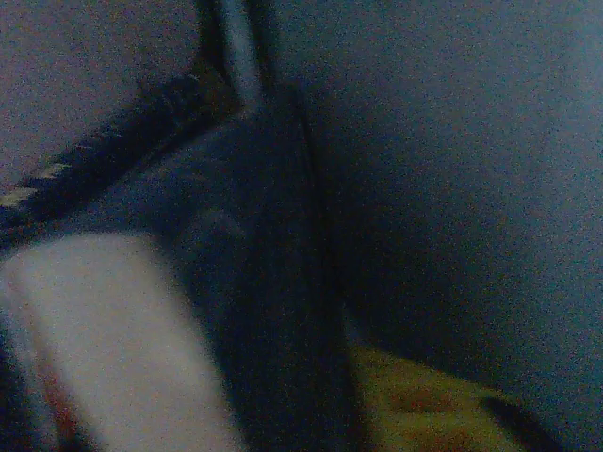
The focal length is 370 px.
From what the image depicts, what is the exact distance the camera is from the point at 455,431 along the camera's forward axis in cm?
5.8

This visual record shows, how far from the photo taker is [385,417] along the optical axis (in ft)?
0.198

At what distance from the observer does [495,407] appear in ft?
0.199

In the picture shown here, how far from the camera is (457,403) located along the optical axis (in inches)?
2.49
